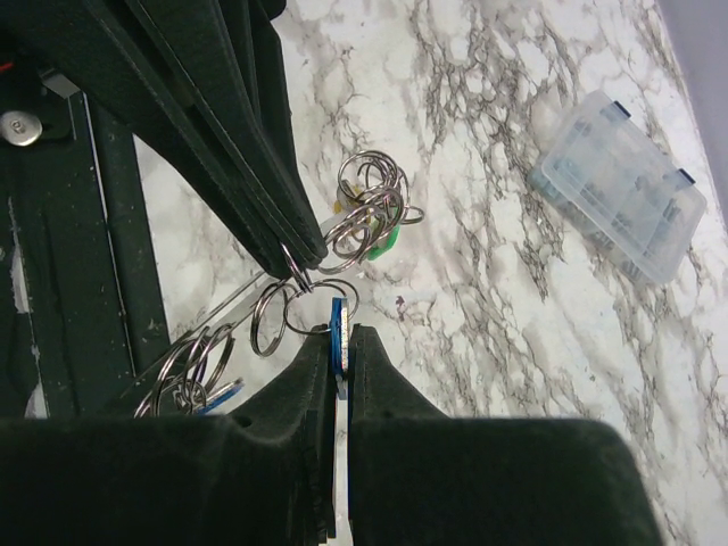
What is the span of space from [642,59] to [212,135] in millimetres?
693

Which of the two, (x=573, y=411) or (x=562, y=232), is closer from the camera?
(x=573, y=411)

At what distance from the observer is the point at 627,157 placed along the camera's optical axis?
50.2 cm

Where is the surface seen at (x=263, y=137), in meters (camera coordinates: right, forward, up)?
(-0.026, 0.109, 0.034)

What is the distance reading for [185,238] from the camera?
382 mm

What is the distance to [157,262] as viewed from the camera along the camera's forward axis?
1.221 feet

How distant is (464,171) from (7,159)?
0.41m

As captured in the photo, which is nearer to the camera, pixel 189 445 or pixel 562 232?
pixel 189 445

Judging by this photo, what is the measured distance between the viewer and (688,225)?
0.52 meters

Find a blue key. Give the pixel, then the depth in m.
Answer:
[338,322], 0.126 m

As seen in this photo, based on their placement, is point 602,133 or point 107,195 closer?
point 107,195

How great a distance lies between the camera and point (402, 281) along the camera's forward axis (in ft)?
1.44

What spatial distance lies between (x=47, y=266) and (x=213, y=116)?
32.8 cm

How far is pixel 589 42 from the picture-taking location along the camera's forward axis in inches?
22.57

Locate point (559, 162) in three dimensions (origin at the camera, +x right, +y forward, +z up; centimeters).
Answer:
(20.7, 47.9, 12.3)

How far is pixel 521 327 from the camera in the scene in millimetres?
474

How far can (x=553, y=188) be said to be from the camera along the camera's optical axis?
0.50 meters

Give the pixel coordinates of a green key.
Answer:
(387, 241)

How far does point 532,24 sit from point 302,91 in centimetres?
31.8
